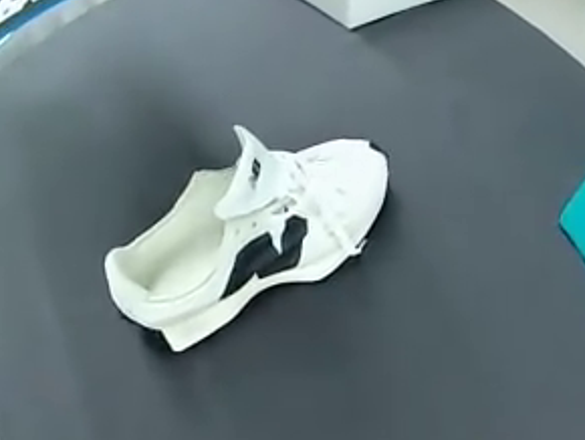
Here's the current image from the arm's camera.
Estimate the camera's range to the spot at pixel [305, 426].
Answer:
About 0.341 m
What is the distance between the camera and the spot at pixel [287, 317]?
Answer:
About 0.393 m
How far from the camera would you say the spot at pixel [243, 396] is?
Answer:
About 0.360 m
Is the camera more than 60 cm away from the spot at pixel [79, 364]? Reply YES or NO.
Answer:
NO
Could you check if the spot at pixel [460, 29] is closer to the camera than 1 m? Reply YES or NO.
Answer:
YES
